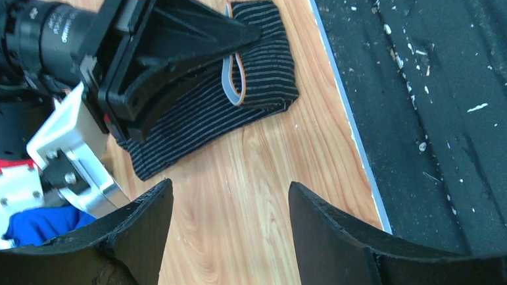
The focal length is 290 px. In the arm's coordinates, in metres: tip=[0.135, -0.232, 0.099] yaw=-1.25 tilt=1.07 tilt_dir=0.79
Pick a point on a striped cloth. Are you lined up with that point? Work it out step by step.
Striped cloth: pixel (202, 117)
Going straight down, the gripper lands at: (304, 177)
Offset right in the picture ~ -0.095 m
Offset up in the picture ~ 0.051 m
Picture right, in the arm's axes = (cos(yaw), sin(yaw)) = (cos(-1.25), sin(-1.25)) = (0.315, -0.949)
Picture up, in the arm's axes = (-sin(yaw), cos(yaw)) = (0.949, 0.315)
Move = offset right * picture right + offset up * picture up = -0.095 * (0.315, -0.949) + 0.051 * (0.949, 0.315) = (0.018, 0.106) m
Target = tip + move = (0.135, -0.232) + (0.018, 0.106) = (0.153, -0.126) m
Length of the move = sqrt(0.018**2 + 0.106**2) = 0.108 m
Lined up (within 0.02 m)? 0.108 >= 0.02, so no
